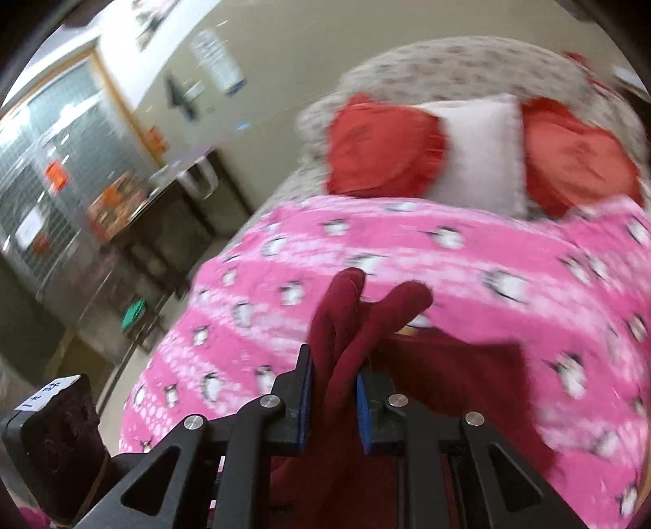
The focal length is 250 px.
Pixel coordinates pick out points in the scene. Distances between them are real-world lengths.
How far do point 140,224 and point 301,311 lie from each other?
149.2 cm

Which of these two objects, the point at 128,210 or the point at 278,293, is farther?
the point at 128,210

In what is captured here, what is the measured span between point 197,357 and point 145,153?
2.379 meters

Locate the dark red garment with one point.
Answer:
(346, 326)

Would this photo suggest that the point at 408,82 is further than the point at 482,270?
Yes

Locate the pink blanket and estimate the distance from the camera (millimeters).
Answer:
[468,261], 260 millimeters

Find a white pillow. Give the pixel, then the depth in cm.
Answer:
(480, 147), 45.8 cm

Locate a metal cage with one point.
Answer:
(45, 171)

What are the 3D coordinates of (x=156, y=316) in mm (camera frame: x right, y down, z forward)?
(-1369, 226, 1659)

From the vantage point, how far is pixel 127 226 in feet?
3.732

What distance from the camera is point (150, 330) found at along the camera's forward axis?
1589 millimetres

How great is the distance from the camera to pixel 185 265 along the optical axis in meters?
2.225

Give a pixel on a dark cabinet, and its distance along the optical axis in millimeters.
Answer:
(171, 220), 2019 millimeters

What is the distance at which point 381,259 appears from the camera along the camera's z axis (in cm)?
33.0

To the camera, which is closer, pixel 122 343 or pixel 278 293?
pixel 278 293

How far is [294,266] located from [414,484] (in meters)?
0.370

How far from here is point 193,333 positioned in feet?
1.470

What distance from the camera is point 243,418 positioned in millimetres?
64

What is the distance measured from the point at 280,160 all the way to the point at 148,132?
4.914ft

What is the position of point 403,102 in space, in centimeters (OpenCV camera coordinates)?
(23.3, -57.0, 59.1)

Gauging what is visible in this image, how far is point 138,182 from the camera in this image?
1.572 metres

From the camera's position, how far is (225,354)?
0.395 metres
